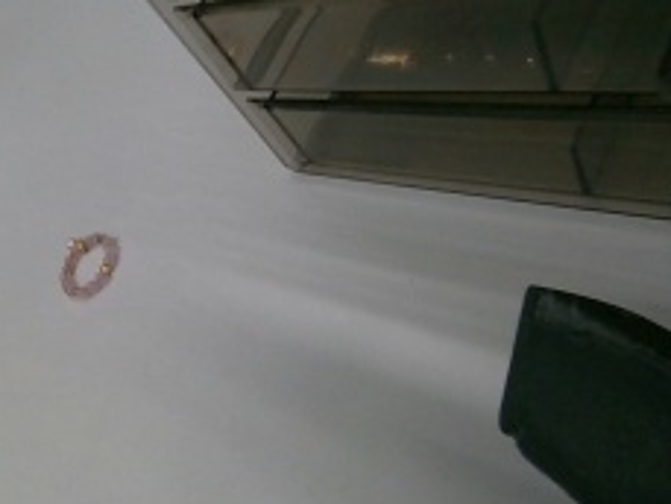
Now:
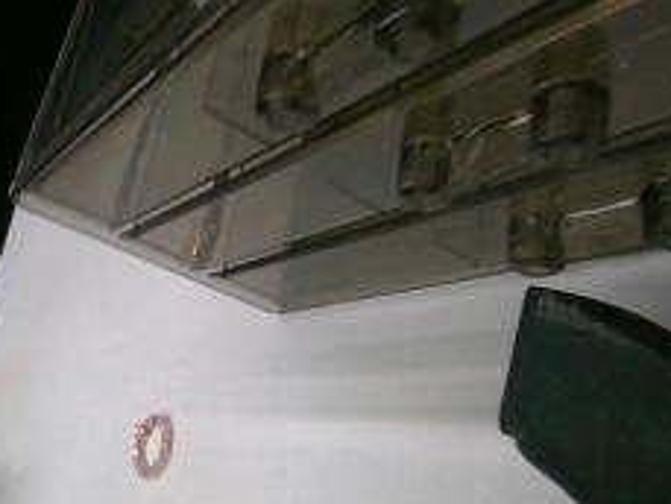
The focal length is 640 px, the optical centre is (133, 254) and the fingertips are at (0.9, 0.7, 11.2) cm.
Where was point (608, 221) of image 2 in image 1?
out of view
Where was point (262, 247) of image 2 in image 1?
[322, 87]
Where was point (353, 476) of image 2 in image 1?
[339, 367]
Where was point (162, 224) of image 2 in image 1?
[230, 11]
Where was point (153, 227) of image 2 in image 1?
[220, 11]
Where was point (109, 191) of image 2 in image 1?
out of view
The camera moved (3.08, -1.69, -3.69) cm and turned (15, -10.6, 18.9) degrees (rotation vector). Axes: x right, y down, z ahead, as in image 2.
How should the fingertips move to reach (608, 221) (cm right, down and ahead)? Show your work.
Same point in image 1: out of view, so can't triangulate
Depth ≈ 12.1 cm
Right of the camera = (x − centre x) × depth / focal length = (608 − 133) × 12.1 / 640 = 9.0 cm
Down from the camera = (y − centre y) × depth / focal length = (221 − 254) × 12.1 / 640 = -0.6 cm
Offset = (right, down, depth) − fingertips = (9.0, -0.6, 12.1) − (0.9, 0.7, 11.2) = (8.1, -1.3, 0.9) cm
Would the fingertips close on that exact spot? no
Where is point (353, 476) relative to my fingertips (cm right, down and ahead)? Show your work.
Same point in image 1: (339, 367)
Lens distortion: small
With the camera's turn undone = (339, 367) rotated by (-15, 10.6, -18.9) degrees = (561, 459)
Parallax in x = 561 − 353 = 208 px
Pixels from centre = 561 − 133 = 428 px
Depth = (focal length × move right − pixels from centre × move ahead) / parallax = (640 × 3.08 − 428 × (-3.69)) / 208 = (1971.2 − (-1579.32)) / 208 = 3550.52 / 208 = 17.1 cm
Right of the camera = (x − centre x) × depth / focal length = (353 − 133) × 17.1 / 640 = 5.9 cm
Down from the camera = (y − centre y) × depth / focal length = (476 − 254) × 17.1 / 640 = 5.9 cm
Offset = (right, down, depth) − fingertips = (5.9, 5.9, 17.1) − (0.9, 0.7, 11.2) = (5.0, 5.2, 5.9) cm
Would the fingertips close on that exact spot? no
